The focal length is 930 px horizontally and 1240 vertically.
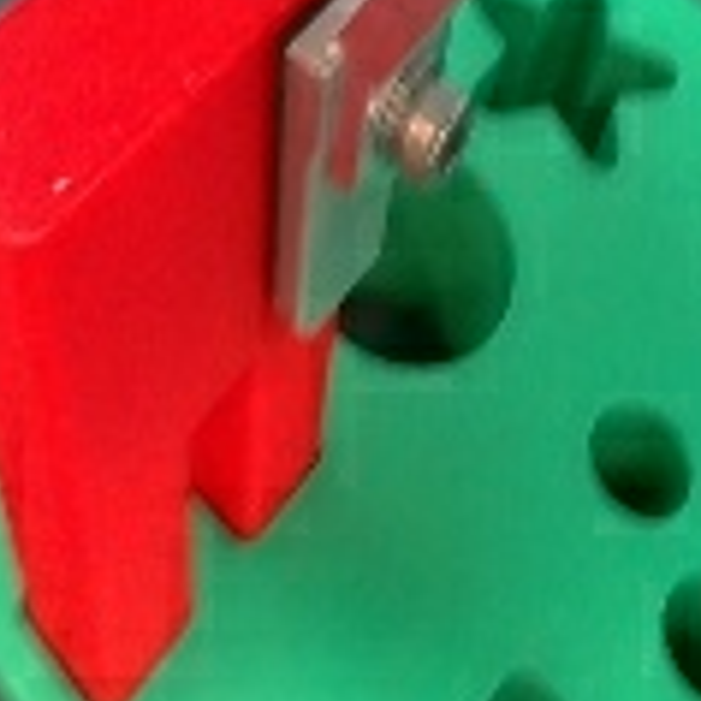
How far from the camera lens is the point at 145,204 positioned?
0.358 feet

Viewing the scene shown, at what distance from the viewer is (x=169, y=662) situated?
0.575ft

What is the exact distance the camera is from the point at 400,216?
10.12 inches

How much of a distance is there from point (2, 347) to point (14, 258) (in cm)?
1.6

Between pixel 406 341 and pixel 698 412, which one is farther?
pixel 406 341

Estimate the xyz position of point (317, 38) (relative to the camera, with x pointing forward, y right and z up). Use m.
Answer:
(0.112, -0.004, 0.028)

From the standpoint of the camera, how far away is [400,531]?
19.5cm

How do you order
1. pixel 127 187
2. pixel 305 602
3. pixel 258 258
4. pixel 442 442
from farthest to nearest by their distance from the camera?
pixel 442 442, pixel 305 602, pixel 258 258, pixel 127 187

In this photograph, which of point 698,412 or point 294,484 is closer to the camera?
point 294,484

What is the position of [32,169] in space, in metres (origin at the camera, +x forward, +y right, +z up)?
(0.101, -0.036, 0.016)

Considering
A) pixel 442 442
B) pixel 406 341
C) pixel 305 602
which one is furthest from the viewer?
pixel 406 341

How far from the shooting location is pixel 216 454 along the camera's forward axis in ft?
0.580

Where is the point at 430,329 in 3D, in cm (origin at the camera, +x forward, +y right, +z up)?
(27.3, 2.2, 0.4)

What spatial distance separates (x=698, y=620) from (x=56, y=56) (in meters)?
0.164

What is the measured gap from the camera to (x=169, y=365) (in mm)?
131

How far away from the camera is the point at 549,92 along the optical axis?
0.294 meters

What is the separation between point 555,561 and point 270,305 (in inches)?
3.29

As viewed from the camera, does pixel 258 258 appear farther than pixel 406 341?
No

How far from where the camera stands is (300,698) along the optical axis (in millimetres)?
177

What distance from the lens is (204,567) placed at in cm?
18.4

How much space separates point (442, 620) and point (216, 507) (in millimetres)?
48
